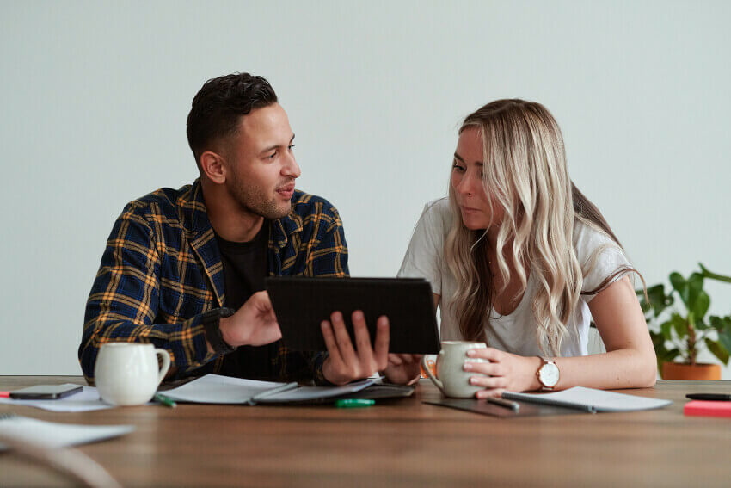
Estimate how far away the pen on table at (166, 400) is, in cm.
116.5
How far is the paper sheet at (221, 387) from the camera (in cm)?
127.4
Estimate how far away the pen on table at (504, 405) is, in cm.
113.4
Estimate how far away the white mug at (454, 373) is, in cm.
123.0
